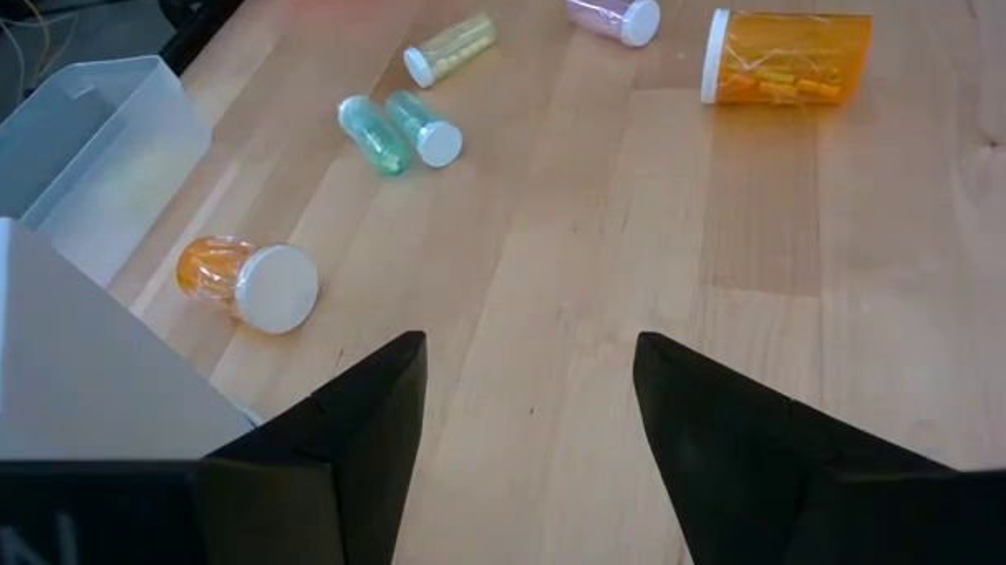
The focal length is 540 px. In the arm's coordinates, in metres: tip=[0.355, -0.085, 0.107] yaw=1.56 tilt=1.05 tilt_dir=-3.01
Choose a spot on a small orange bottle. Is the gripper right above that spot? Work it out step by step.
Small orange bottle: at (256, 280)
Spot straight below the gripper: (585, 518)
Error right in the image ≈ -0.144 m
Error up in the image ≈ 0.110 m
Image right, in the arm's axes = (cos(yaw), sin(yaw)) = (cos(1.56), sin(1.56)) = (0.011, 1.000)
Image up, in the arm's axes = (-sin(yaw), cos(yaw)) = (-1.000, 0.011)
Move = error right × image right + error up × image up = -0.144 × (0.011, 1.000) + 0.110 × (-1.000, 0.011) = (-0.112, -0.143) m
Target = tip + move = (0.355, -0.085) + (-0.112, -0.143) = (0.243, -0.228) m
Length of the move = √((-0.112)² + (-0.143)²) = 0.182 m
Lined up (within 0.02 m)? 0.182 ≥ 0.02, so no
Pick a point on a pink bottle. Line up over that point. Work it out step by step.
Pink bottle: at (620, 17)
Spot straight below the gripper: (585, 518)
Error right in the image ≈ 0.062 m
Error up in the image ≈ 0.281 m
Image right, in the arm's axes = (cos(yaw), sin(yaw)) = (cos(1.56), sin(1.56)) = (0.011, 1.000)
Image up, in the arm's axes = (-sin(yaw), cos(yaw)) = (-1.000, 0.011)
Move = error right × image right + error up × image up = 0.062 × (0.011, 1.000) + 0.281 × (-1.000, 0.011) = (-0.280, 0.065) m
Target = tip + move = (0.355, -0.085) + (-0.280, 0.065) = (0.075, -0.020) m
Length of the move = √((-0.280)² + 0.065²) = 0.287 m
Lined up to begin with (within 0.02 m)? 0.287 ≥ 0.02, so no
